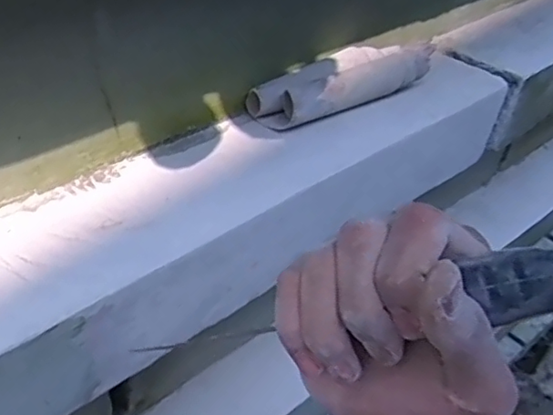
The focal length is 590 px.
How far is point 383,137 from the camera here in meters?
0.412

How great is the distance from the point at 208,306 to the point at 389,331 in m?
0.160

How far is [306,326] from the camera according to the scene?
8.94 inches

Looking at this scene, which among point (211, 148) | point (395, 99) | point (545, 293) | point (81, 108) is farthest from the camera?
point (395, 99)

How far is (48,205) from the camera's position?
0.321 m

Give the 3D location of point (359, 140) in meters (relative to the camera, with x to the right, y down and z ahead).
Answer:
(0.055, -0.046, 0.402)

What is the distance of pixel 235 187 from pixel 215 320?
0.084 m

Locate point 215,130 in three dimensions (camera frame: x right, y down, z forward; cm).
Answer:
(-4.1, -5.2, 39.3)

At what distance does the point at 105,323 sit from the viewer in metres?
0.291

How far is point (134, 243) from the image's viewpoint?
30.9 cm

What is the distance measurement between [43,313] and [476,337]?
0.183m

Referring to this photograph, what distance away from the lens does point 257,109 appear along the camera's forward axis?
0.401 metres

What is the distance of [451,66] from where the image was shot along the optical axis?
50.5 cm

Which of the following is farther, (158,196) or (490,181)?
(490,181)

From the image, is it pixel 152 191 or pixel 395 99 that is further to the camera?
pixel 395 99

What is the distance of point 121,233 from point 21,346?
8.0cm

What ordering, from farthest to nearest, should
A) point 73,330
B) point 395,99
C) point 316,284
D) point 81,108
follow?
point 395,99
point 81,108
point 73,330
point 316,284

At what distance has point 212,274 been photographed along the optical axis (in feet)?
1.114

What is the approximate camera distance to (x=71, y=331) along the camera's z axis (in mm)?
275

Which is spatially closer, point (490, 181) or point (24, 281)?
point (24, 281)

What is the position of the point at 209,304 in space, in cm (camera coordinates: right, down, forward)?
(-4.1, 5.8, 35.4)

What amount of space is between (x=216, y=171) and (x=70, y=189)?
88 mm

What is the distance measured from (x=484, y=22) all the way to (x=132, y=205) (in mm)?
393
